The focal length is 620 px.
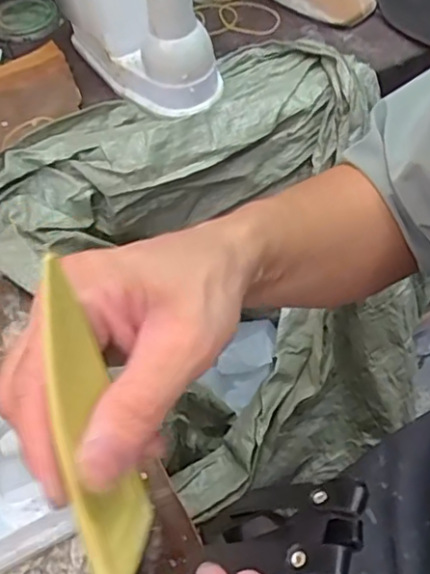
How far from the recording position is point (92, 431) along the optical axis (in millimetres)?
207

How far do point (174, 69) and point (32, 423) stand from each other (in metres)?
0.470

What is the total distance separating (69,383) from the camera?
208 mm

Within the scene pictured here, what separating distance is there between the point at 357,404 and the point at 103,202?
45.7 centimetres

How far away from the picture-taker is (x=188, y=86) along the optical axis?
591 mm

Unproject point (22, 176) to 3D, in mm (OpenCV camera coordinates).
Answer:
(-173, -99, 567)

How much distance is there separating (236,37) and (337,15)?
0.365 ft

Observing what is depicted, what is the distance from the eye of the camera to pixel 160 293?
22.3 centimetres

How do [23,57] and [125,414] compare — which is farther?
[23,57]

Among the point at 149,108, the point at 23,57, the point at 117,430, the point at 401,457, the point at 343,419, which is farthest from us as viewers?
the point at 343,419

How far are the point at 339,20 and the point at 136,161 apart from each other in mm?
290

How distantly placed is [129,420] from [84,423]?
17mm

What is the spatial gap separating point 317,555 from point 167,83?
18.80 inches

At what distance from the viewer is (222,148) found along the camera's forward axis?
1.965ft

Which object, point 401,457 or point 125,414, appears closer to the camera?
point 125,414

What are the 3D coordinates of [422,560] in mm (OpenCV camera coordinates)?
(161, 211, 460)

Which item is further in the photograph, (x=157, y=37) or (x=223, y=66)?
(x=223, y=66)

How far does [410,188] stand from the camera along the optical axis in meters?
0.353

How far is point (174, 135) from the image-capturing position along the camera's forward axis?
0.586 metres

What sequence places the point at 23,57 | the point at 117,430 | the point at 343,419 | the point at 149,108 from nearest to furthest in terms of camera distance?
the point at 117,430
the point at 149,108
the point at 23,57
the point at 343,419

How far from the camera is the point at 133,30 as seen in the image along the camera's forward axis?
0.660 metres

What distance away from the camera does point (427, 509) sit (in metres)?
0.481

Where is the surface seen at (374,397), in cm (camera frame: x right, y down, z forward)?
(21.1, 14.7, 80.0)
